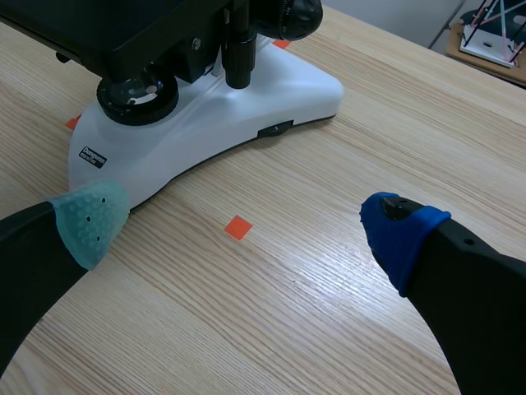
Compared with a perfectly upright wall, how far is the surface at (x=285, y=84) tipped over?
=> roughly 77 degrees
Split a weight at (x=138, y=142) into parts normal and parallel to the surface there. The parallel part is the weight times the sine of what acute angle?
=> roughly 30 degrees
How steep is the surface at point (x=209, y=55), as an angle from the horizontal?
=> roughly 81 degrees
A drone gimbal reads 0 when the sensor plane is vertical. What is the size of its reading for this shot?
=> roughly 60 degrees
